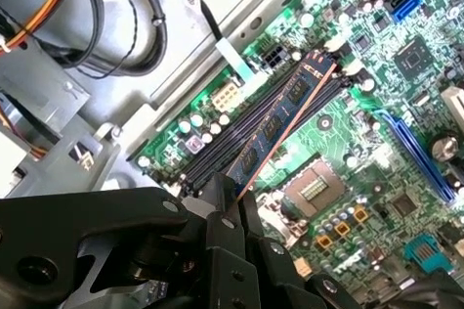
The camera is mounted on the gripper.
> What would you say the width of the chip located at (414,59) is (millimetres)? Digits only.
22
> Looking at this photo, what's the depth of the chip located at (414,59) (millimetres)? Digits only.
267
